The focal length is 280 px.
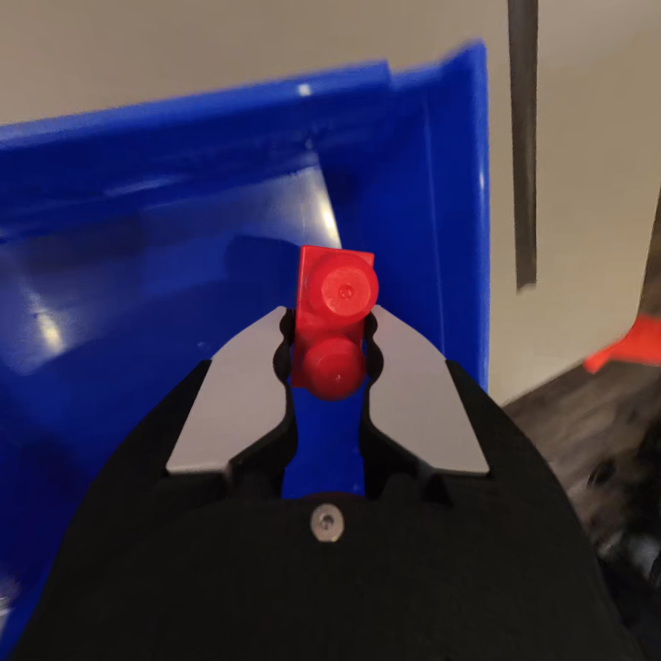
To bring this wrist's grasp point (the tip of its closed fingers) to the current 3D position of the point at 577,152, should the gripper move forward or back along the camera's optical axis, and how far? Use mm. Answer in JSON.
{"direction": "forward", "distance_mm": 93}

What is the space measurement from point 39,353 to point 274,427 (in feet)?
0.62

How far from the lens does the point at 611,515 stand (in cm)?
243.4

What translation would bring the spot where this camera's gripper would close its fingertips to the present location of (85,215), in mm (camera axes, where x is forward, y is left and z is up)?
(2, 128, 51)

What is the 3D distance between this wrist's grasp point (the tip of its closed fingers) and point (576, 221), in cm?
27.9

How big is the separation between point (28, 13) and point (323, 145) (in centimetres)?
14.3

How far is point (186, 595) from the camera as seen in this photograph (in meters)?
0.04

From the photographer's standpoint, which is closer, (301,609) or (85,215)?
(301,609)

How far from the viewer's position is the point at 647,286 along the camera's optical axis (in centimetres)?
148.0

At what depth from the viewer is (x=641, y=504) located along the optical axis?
2.33 m

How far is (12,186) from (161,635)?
0.12 m

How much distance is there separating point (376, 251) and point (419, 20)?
0.14 m

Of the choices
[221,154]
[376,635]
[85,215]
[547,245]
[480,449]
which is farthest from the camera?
[547,245]

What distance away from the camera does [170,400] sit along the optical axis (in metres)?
0.08

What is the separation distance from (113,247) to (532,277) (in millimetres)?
341

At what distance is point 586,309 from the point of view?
31.2 centimetres

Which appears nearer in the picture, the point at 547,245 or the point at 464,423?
the point at 464,423

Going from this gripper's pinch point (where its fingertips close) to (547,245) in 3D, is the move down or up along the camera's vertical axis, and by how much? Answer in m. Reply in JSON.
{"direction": "up", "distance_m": 0.071}

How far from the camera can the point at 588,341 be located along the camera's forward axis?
33.3 centimetres

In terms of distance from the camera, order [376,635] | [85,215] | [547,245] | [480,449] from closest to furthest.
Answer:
[376,635] < [480,449] < [85,215] < [547,245]

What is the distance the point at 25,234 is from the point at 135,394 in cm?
11.0

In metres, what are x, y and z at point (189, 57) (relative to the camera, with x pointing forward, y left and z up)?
(0.145, 0.074, 0.143)

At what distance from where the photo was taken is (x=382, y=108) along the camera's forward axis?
10.6 centimetres

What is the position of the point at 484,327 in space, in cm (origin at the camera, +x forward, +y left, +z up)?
(13.4, -7.5, 0.1)

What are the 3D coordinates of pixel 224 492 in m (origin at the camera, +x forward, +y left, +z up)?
(0.064, 0.024, -0.037)

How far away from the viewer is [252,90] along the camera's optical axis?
0.250ft
